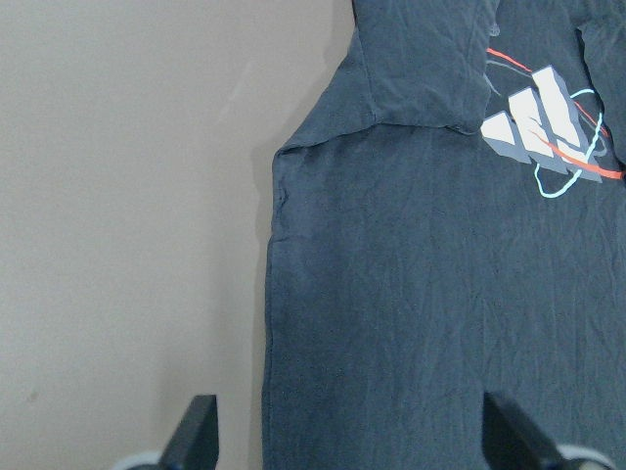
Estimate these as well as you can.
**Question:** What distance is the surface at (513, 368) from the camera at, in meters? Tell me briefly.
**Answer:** The surface at (513, 368) is at a depth of 0.380 meters.

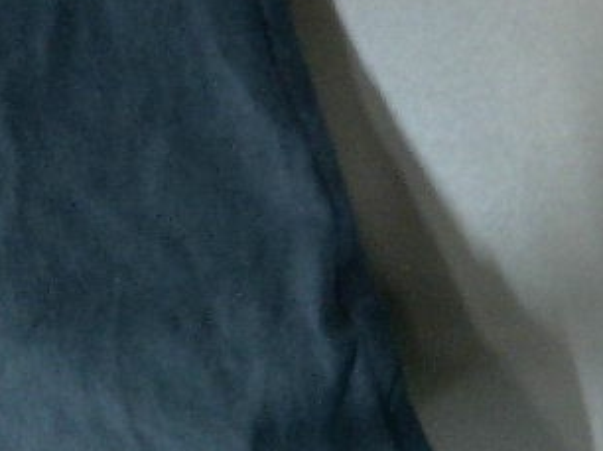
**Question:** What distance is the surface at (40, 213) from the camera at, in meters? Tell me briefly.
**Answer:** The surface at (40, 213) is at a depth of 0.178 meters.

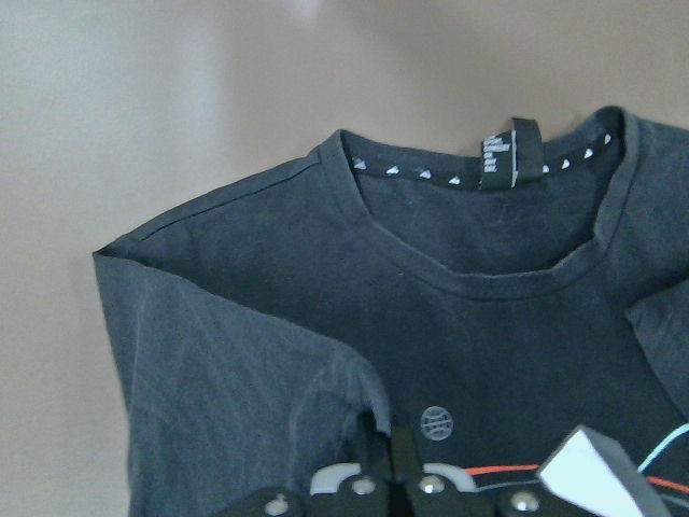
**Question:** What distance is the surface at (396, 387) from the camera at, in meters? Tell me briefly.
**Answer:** The surface at (396, 387) is at a depth of 0.267 meters.

